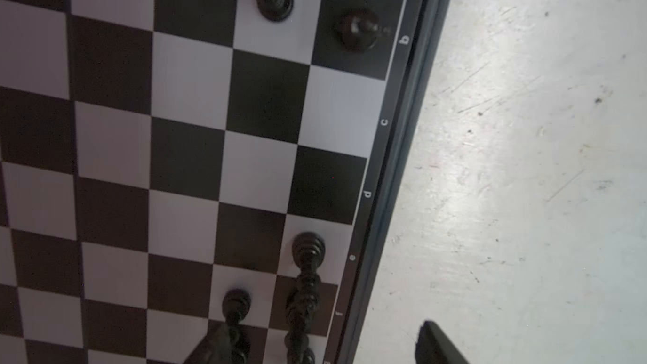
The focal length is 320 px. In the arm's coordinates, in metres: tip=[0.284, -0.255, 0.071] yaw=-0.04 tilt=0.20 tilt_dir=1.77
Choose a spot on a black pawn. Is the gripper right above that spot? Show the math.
Black pawn: at (236, 302)
Where the gripper would land: (322, 267)
Gap right in the picture ≈ -0.035 m
Gap up in the picture ≈ -0.014 m
Picture right, in the arm's axes = (cos(yaw), sin(yaw)) = (cos(-0.04), sin(-0.04)) = (0.999, -0.040)
Picture up, in the arm's axes = (-sin(yaw), cos(yaw)) = (0.040, 0.999)
Move = gap right × picture right + gap up × picture up = -0.035 × (0.999, -0.040) + (-0.014) × (0.040, 0.999) = (-0.036, -0.013) m
Target = tip + move = (0.284, -0.255) + (-0.036, -0.013) = (0.248, -0.268) m
Length of the move = √((-0.036)² + (-0.013)²) = 0.038 m
Lined up (within 0.02 m)? 0.038 ≥ 0.02, so no
